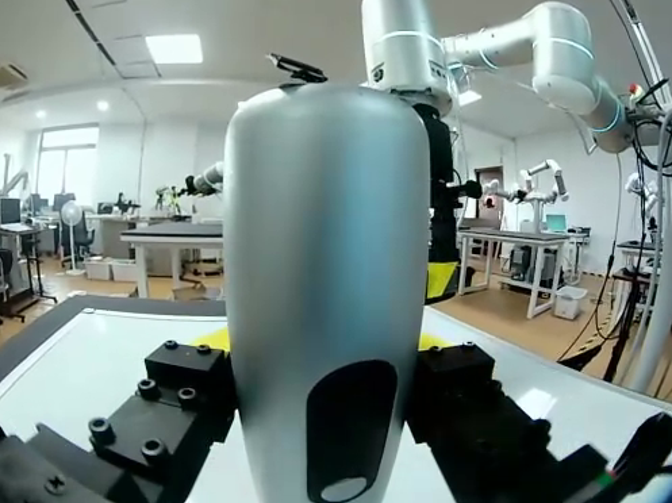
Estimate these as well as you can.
Operator: Can you tell how far the point at column 525, row 208 is from the camera, in m? Round it.
Robot: 4.8 m.
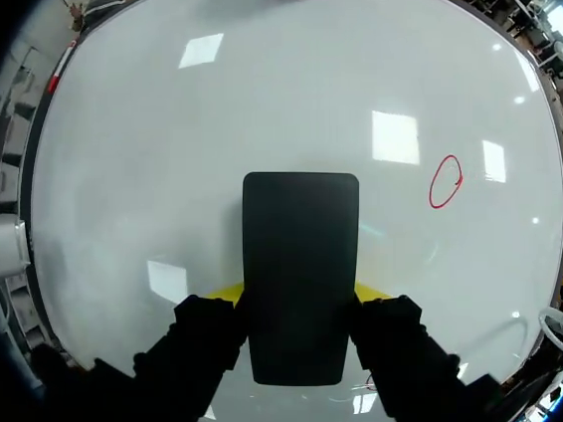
Operator: Can you tell how far the point at column 397, row 218 is from the camera, in m? Round it.
Robot: 0.1 m.
